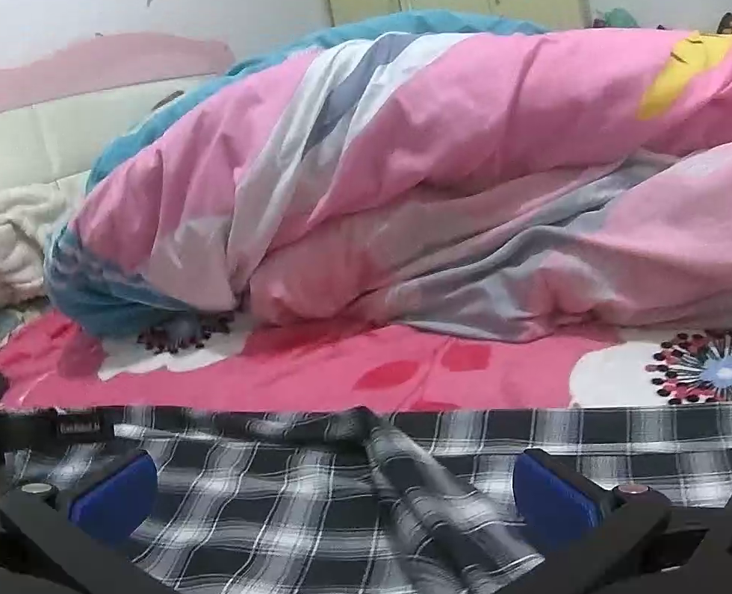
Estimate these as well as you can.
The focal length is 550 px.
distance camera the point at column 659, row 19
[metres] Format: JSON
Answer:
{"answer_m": 1.869}
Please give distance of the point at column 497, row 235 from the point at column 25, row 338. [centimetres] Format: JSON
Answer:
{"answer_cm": 70.6}
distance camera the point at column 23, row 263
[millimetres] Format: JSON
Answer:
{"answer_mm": 802}
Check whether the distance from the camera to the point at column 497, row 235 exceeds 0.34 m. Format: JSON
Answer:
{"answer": true}
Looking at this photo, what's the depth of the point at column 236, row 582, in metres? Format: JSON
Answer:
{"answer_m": 0.248}
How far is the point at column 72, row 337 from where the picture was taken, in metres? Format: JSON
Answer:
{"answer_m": 0.727}
